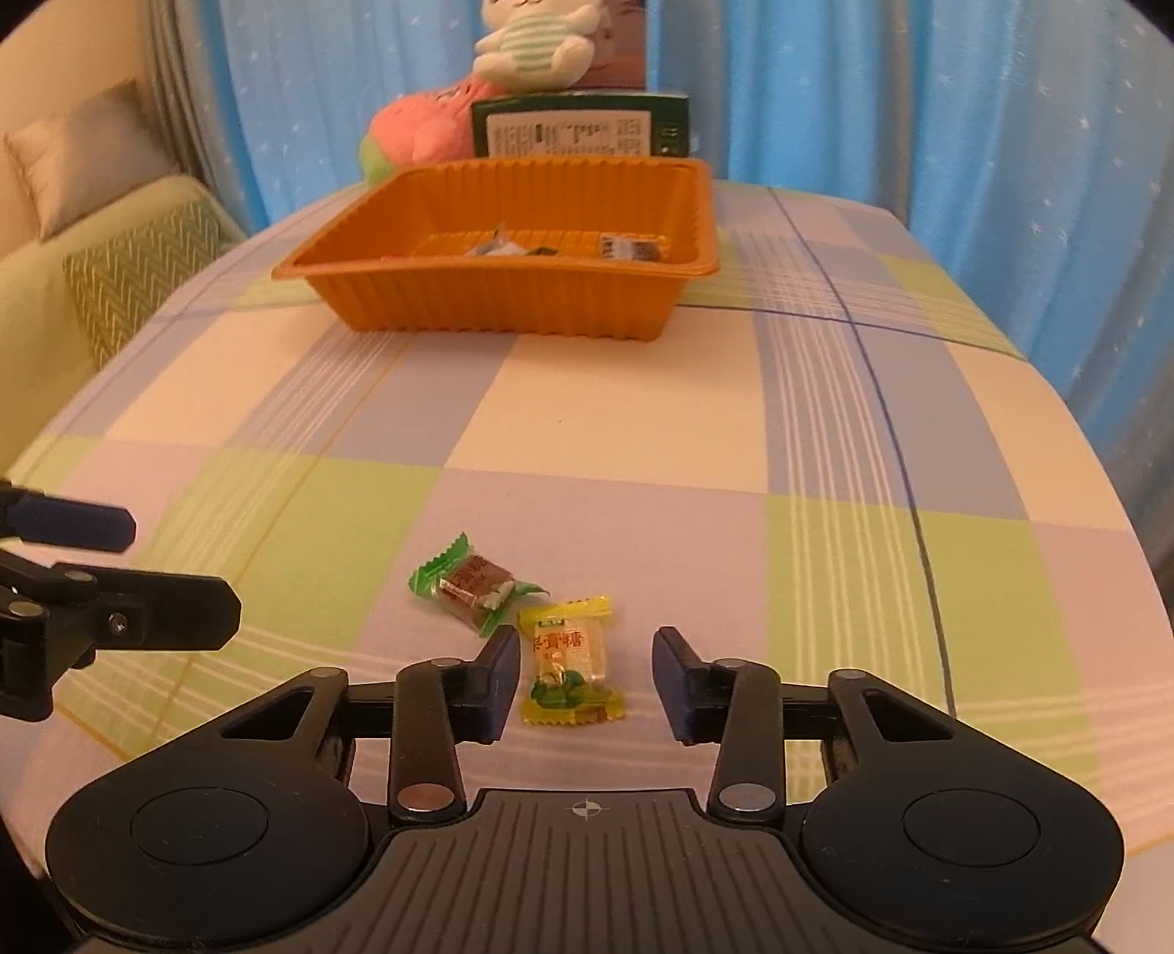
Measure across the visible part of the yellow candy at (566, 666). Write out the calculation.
True size ~ 4.0 cm
Endpoints: (559, 602), (574, 726)
Size in pixels = sqrt((574 - 559)**2 + (726 - 602)**2) = 125 px
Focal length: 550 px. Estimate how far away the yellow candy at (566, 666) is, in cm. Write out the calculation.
Depth = focal length * true size / size in pixels = 550 * 4.0 / 125 = 17.6 cm
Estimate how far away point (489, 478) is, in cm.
24.7
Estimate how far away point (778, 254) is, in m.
0.424
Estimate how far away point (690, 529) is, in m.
0.223
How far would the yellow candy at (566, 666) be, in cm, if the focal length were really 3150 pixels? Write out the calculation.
Depth = focal length * true size / size in pixels = 3150 * 4.0 / 125 = 100.8 cm
